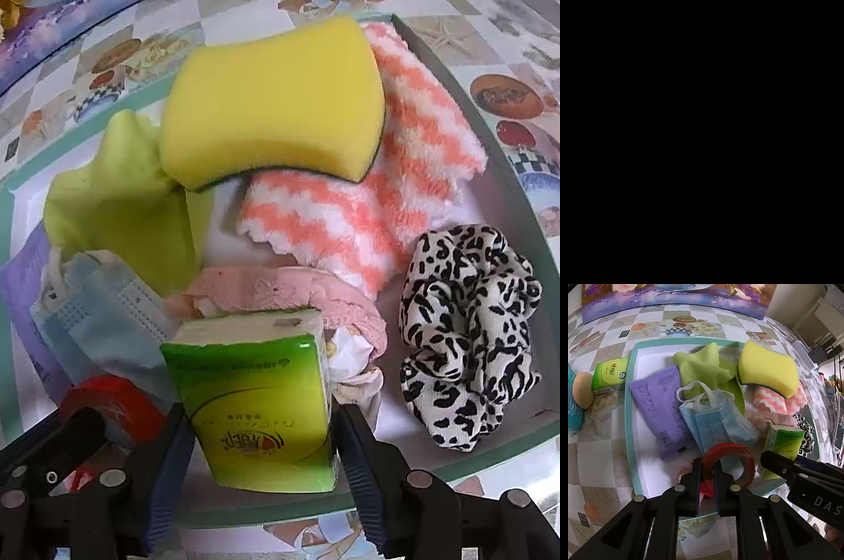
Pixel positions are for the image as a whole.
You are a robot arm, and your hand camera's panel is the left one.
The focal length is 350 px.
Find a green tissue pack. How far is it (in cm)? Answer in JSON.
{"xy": [261, 403], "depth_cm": 10.0}
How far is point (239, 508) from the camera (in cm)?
13.6
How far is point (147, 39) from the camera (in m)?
0.221
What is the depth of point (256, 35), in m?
0.190
